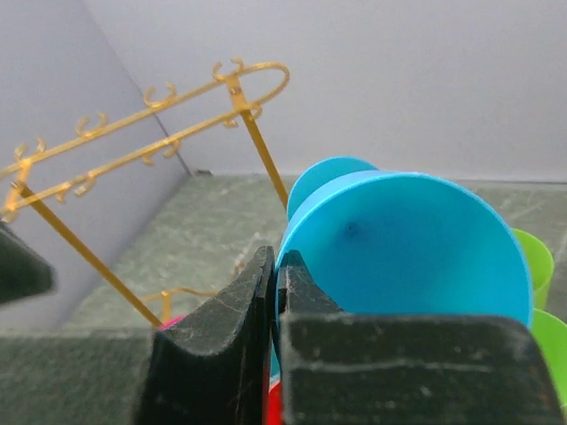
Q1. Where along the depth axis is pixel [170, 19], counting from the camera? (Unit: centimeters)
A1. 72.4 centimeters

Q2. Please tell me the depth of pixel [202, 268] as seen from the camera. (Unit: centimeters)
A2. 74.2 centimeters

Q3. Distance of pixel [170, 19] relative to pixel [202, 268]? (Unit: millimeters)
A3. 434 millimeters

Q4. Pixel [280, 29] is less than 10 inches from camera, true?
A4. No

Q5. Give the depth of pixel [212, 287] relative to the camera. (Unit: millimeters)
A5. 701 millimeters

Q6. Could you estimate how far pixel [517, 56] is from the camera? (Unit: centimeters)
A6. 52.4 centimeters

